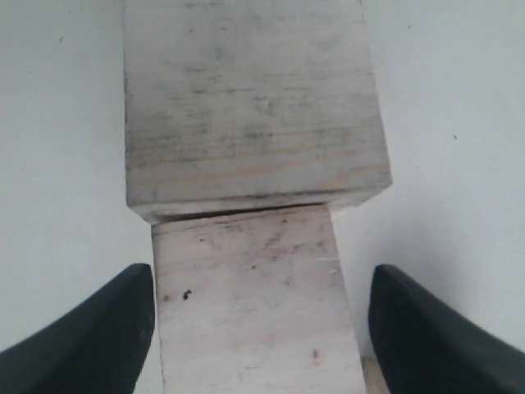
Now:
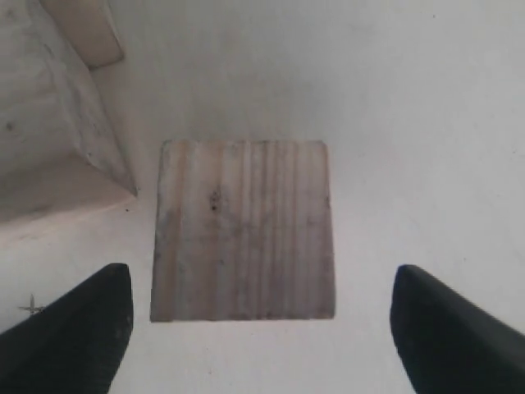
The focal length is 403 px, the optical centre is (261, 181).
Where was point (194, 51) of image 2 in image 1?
[390, 232]
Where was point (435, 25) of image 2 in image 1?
out of view
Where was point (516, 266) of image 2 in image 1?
out of view
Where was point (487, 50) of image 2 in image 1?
out of view
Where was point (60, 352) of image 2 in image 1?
on the gripper
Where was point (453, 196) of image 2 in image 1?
out of view
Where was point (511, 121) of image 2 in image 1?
out of view
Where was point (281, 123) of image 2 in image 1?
hidden
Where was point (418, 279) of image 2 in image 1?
on the gripper
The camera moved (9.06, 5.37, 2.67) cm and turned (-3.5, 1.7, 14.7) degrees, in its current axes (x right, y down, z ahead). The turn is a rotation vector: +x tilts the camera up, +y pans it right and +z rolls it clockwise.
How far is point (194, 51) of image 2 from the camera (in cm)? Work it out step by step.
In image 1: (390, 232)
Lens distortion: small
Without the rotation = (390, 232) rotated by (3.5, -1.7, -14.7) degrees = (382, 175)
Parallax in x = 382 - 194 = 188 px
Pixels from centre = 382 - 261 = 121 px
Depth = (focal length * move right - pixels from centre * move ahead) / parallax = (403 * 9.06 - 121 * 2.67) / 188 = (3651.18 - 323.07) / 188 = 3328.11 / 188 = 17.7 cm
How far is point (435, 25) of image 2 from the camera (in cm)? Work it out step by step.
In image 1: out of view, so can't triangulate
Estimated depth ≈ 18.5 cm
